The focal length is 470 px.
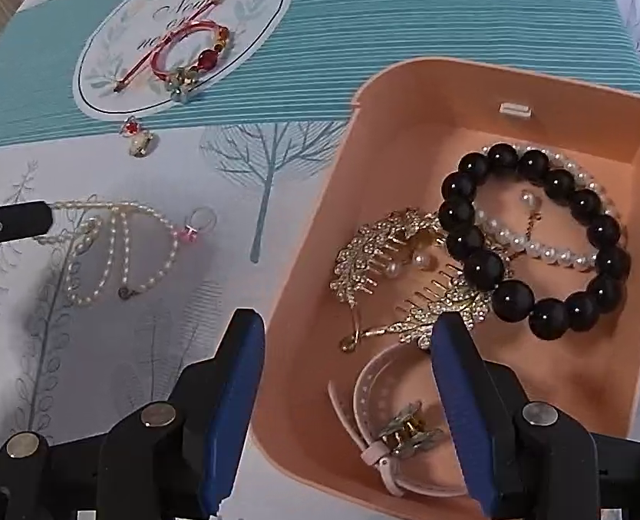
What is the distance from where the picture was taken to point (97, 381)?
0.748ft

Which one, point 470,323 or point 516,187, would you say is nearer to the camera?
point 470,323

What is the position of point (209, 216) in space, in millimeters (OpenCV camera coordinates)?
(-60, -22, 249)

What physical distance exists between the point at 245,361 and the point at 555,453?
6.3 cm

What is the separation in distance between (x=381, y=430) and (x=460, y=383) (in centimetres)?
9.2

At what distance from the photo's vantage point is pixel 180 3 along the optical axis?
0.349 m

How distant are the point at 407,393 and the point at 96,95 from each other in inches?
12.40

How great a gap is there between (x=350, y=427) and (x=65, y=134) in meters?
0.301

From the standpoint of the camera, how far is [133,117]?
30.0cm

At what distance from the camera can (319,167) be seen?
24.3 cm

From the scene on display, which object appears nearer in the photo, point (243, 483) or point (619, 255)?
point (619, 255)

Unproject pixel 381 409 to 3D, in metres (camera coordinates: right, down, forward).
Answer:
(0.024, 0.060, 0.181)

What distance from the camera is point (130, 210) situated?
10.49 inches

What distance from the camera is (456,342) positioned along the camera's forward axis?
0.105 meters

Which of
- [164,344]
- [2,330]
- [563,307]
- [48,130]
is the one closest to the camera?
[563,307]

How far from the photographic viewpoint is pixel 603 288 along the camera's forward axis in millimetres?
158

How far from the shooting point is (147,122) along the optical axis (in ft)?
0.969
